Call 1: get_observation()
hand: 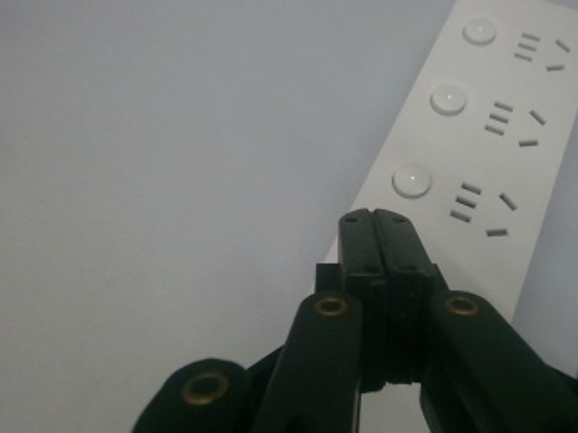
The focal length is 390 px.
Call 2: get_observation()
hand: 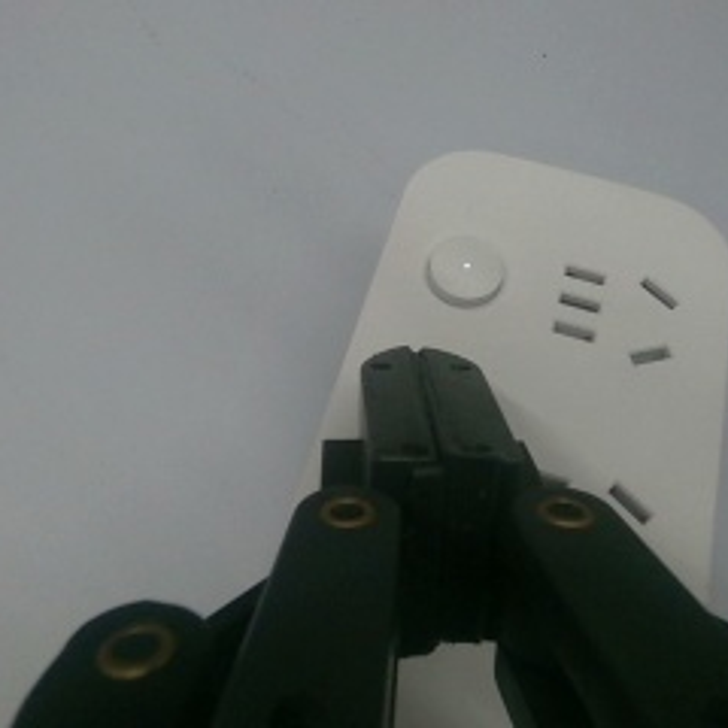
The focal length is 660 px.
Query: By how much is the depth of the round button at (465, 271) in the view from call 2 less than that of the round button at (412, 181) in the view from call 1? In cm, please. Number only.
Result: 2.6
